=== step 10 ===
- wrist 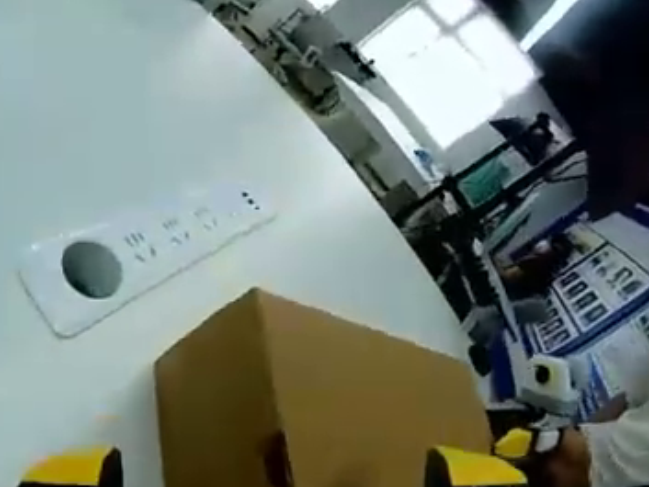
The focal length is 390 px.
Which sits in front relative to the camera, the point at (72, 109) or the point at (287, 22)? the point at (72, 109)
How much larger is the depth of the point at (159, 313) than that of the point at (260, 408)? about 9.0 centimeters
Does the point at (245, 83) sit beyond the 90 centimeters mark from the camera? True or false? false
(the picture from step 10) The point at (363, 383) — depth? about 18.7 centimeters
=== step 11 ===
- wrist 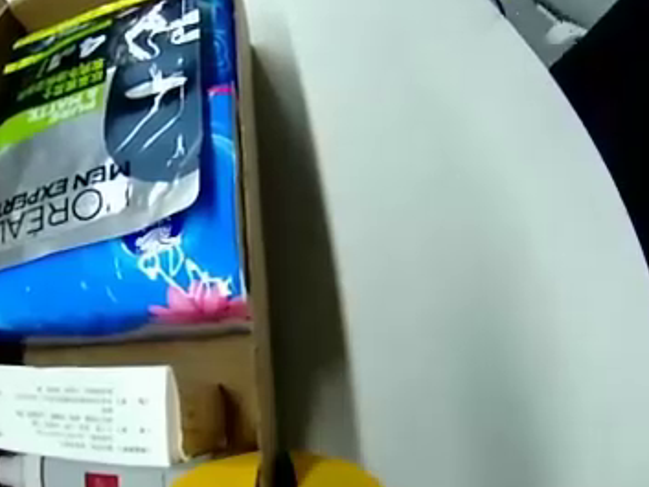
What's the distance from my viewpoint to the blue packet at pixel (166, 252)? about 11.1 centimeters
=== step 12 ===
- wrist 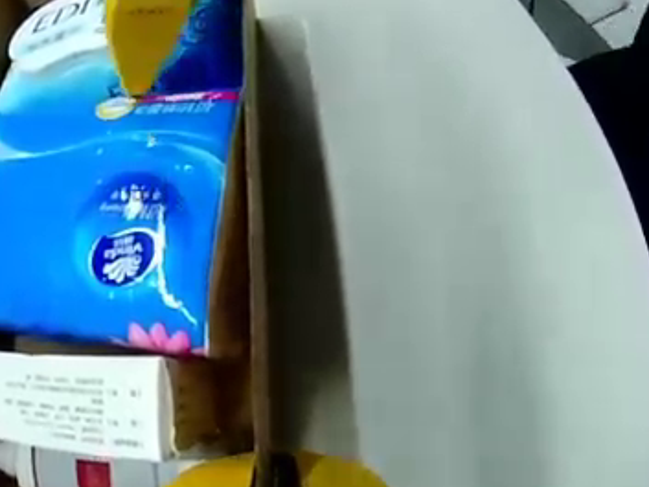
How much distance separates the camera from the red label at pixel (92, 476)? about 10.1 centimeters
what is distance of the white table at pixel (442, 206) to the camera about 18.4 centimeters
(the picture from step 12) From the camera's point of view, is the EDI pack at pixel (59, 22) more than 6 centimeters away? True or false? true
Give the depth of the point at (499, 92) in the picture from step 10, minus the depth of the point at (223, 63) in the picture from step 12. 422.7 centimeters
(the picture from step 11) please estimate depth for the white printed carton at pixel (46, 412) about 8.0 centimeters
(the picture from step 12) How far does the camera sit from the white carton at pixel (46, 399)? about 7.8 centimeters
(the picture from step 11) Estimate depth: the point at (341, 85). about 23.0 centimeters
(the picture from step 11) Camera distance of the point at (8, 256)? about 10.6 centimeters
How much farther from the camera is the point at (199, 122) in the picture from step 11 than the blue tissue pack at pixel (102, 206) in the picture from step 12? 2.1 centimeters
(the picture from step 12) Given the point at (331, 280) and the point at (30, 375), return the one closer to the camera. the point at (30, 375)
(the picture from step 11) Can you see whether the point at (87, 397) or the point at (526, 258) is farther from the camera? the point at (526, 258)
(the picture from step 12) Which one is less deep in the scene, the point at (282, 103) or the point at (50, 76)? the point at (50, 76)
